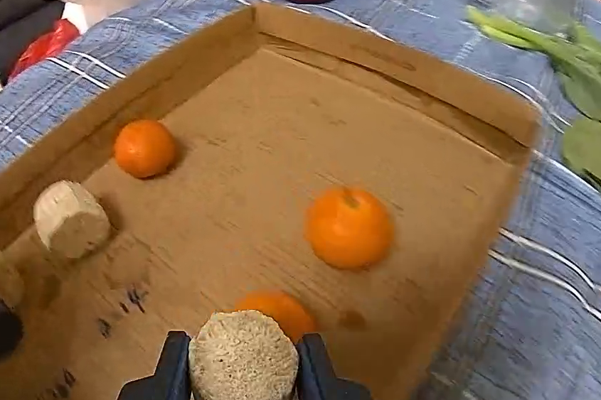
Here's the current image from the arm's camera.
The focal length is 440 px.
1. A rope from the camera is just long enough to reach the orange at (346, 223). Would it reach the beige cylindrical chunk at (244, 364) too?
yes
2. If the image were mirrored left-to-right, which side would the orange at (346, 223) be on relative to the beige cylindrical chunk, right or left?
left
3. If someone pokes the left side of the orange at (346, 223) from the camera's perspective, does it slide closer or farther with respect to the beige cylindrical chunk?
farther
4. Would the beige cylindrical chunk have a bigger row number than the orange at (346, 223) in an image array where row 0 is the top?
yes
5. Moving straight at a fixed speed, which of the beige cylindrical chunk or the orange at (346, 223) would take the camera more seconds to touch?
the orange
